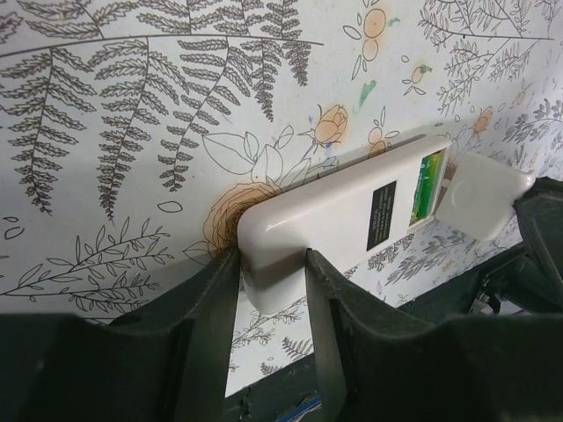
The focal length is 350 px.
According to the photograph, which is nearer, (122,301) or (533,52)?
(122,301)

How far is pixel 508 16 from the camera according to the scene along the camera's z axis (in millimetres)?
191

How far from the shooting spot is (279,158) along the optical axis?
0.467 ft

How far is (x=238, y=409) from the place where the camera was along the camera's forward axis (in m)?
0.216

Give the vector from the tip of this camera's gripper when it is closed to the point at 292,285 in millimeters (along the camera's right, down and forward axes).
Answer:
(9, 14, 5)

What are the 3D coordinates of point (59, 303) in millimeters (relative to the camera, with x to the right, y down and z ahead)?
(-73, 30, 115)

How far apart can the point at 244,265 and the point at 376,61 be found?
4.11 inches

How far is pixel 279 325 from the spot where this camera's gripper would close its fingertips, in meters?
0.065

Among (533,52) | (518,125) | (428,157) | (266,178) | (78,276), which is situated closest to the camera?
(78,276)

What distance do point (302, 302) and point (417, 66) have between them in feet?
0.453

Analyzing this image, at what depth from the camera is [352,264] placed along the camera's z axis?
17.6cm

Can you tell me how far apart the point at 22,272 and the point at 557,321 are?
12.7cm

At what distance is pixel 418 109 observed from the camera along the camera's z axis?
0.595 feet

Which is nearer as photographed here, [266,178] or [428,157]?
[266,178]

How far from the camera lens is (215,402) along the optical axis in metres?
0.090

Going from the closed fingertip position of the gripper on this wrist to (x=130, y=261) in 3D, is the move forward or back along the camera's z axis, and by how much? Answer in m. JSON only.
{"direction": "back", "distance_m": 0.025}

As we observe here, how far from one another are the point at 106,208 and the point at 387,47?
132 millimetres

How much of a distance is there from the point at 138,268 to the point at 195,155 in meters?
0.047

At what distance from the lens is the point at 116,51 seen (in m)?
0.093

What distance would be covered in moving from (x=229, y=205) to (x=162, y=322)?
0.072 metres

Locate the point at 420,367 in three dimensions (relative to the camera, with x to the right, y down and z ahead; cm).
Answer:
(1.6, 1.7, 3.7)

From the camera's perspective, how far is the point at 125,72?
0.097 meters

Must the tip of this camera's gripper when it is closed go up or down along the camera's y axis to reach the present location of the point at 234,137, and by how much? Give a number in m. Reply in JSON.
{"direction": "up", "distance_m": 0.046}

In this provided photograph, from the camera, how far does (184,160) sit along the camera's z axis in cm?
11.9

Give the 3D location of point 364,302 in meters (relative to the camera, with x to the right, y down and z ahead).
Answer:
(0.023, 0.022, 0.086)

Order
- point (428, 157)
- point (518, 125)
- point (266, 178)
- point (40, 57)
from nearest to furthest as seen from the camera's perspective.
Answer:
point (40, 57), point (266, 178), point (428, 157), point (518, 125)

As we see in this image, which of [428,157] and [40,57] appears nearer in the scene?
[40,57]
